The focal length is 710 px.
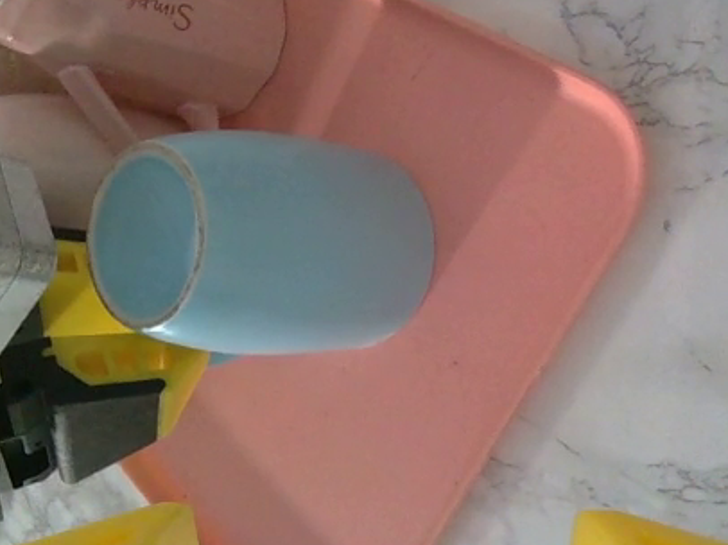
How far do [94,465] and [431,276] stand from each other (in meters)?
0.139

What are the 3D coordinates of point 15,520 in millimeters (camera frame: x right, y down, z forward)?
(-224, 159, 455)

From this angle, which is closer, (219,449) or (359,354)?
(359,354)

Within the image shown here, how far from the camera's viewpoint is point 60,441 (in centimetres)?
22.6

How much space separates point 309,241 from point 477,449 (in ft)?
0.336

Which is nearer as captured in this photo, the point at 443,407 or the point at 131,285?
the point at 131,285

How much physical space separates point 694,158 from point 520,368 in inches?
3.59

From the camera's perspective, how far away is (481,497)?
26.3 cm

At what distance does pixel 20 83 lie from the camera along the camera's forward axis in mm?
331

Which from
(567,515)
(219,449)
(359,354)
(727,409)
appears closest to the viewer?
(727,409)

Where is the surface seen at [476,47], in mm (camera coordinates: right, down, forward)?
(42, -84, 262)

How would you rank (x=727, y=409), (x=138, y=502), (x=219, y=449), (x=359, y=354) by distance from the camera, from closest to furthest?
(x=727, y=409)
(x=359, y=354)
(x=219, y=449)
(x=138, y=502)

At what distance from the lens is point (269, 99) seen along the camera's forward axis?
1.063ft

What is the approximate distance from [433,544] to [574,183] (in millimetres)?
144

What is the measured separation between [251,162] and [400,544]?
0.535ft

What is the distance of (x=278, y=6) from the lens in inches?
12.36

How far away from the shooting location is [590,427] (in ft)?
0.784

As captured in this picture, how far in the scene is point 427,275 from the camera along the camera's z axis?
0.891ft

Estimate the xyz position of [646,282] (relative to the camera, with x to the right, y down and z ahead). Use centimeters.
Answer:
(9.3, 0.3, 22.9)

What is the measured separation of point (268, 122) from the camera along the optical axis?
0.324m

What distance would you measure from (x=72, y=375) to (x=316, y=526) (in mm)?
134

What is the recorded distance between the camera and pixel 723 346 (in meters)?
0.215

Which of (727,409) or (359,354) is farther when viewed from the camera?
(359,354)
